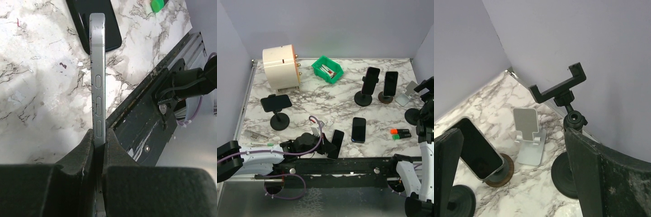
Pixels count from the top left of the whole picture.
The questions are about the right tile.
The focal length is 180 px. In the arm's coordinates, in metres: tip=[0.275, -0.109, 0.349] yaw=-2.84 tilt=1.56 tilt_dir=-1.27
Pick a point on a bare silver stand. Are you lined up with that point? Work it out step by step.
Bare silver stand: at (529, 131)
Spot straight below the gripper: (563, 208)
Error right in the picture: about -0.049 m
Error up in the picture: about 0.165 m
Picture right, in the arm's axes = (cos(yaw), sin(yaw)) = (cos(-2.84), sin(-2.84)) = (-0.955, -0.297)
Picture up, in the arm's axes = (-sin(yaw), cos(yaw)) = (0.297, -0.955)
Move = error right * picture right + error up * picture up = -0.049 * (-0.955, -0.297) + 0.165 * (0.297, -0.955) = (0.096, -0.143) m
Target = tip + move = (0.275, -0.109) + (0.096, -0.143) = (0.371, -0.252) m
Distance to move = sqrt(0.096^2 + (-0.143)^2) = 0.172 m
Lined up (within 0.02 m)? 0.172 >= 0.02, so no
